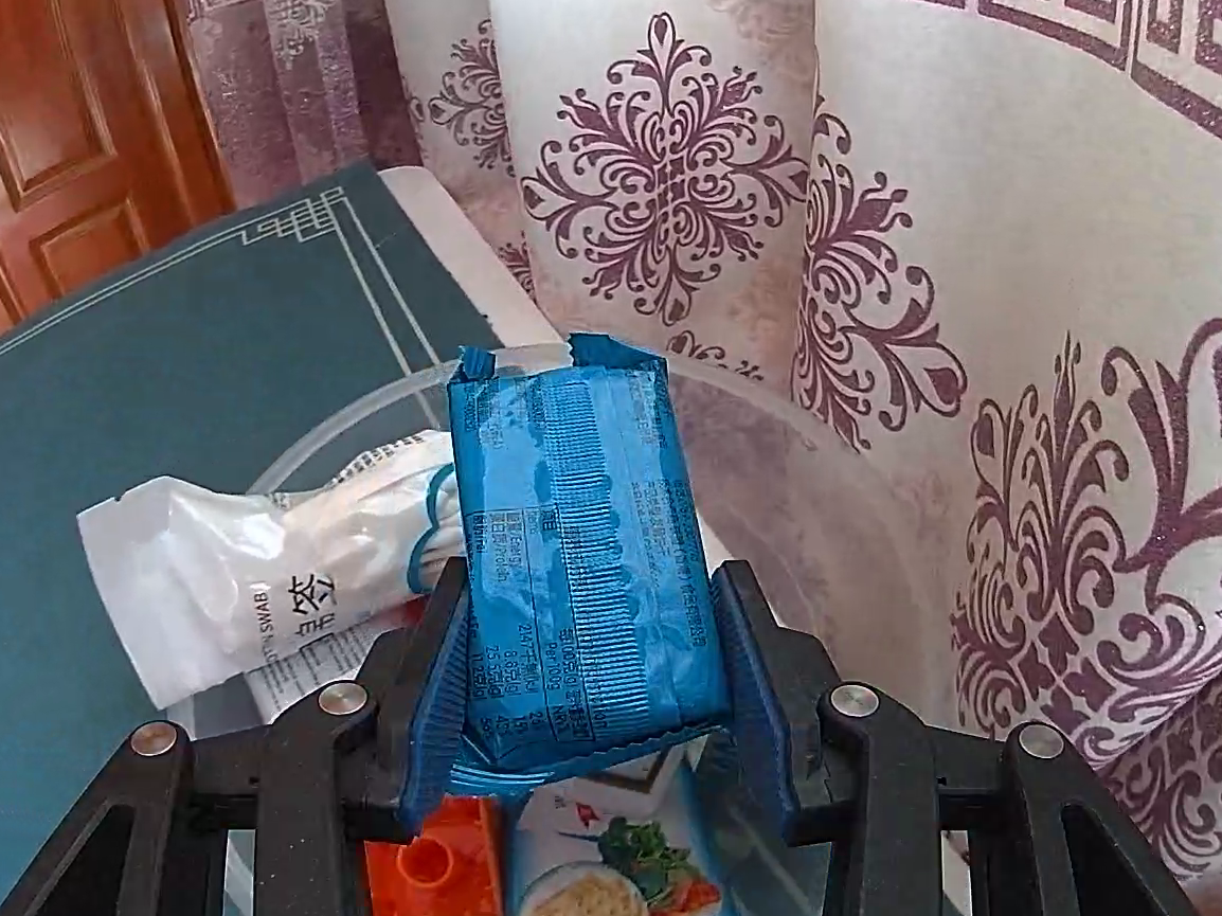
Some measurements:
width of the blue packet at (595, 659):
4.0 centimetres
